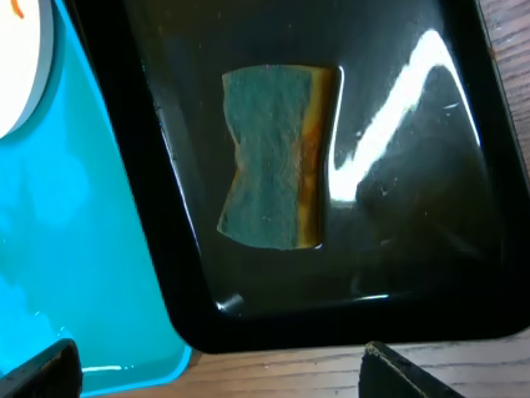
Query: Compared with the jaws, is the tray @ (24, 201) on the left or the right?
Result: Left, no doubt.
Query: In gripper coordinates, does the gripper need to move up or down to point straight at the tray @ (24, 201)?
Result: Shift down.
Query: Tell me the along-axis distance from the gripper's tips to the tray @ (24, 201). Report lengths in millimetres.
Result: Around 259 mm forward.
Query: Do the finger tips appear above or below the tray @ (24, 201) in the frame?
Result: The finger tips appear below the tray @ (24, 201) in the frame.
